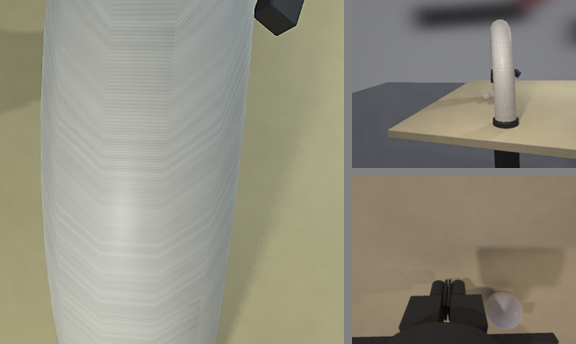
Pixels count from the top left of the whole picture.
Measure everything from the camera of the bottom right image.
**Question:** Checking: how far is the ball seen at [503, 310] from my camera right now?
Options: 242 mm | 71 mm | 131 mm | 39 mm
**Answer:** 131 mm

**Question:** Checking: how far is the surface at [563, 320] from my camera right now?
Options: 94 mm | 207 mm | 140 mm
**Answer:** 207 mm

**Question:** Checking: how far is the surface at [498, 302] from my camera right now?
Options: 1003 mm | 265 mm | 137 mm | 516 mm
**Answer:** 137 mm

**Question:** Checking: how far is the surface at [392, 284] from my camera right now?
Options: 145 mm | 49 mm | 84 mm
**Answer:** 145 mm

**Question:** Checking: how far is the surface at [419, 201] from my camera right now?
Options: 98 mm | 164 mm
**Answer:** 98 mm

